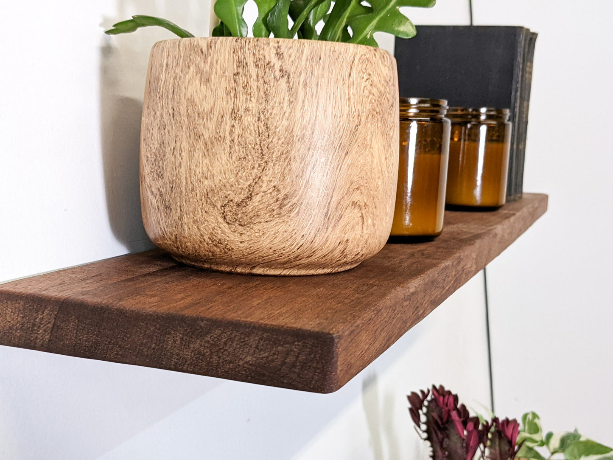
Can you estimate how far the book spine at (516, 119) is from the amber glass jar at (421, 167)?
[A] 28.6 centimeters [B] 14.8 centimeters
A
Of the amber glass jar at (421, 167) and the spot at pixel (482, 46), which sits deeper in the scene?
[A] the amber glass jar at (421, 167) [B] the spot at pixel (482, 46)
B
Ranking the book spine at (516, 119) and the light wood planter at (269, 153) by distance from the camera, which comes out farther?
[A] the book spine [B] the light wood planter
A
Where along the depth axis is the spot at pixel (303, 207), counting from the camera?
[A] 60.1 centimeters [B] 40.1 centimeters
A
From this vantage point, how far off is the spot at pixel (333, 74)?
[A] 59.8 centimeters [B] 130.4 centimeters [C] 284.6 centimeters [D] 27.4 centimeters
A
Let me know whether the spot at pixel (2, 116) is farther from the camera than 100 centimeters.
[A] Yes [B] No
B
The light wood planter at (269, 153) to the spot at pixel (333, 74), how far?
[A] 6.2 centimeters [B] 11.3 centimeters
A
